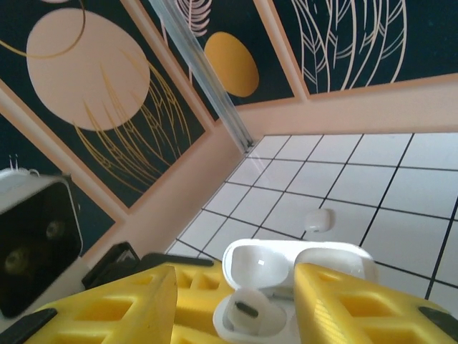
> Someone faces the lens and wants the earbud at 253,315. Starting from the tile at 403,240, which way should they reach, their right or left? Format: JSON
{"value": "right"}
> Would a block dropped immediately to the image-right of the tile at 403,240 crowd the space between the tile at 403,240 and the earbud at 253,315? Format: JSON
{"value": "no"}
